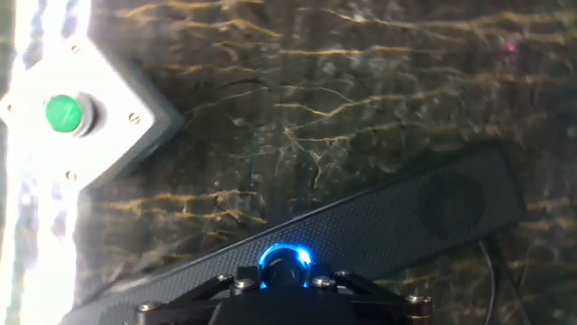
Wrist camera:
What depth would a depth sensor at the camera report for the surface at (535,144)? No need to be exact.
312 millimeters

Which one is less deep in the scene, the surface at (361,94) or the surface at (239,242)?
the surface at (239,242)

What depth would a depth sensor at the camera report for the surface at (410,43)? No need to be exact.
309 millimeters

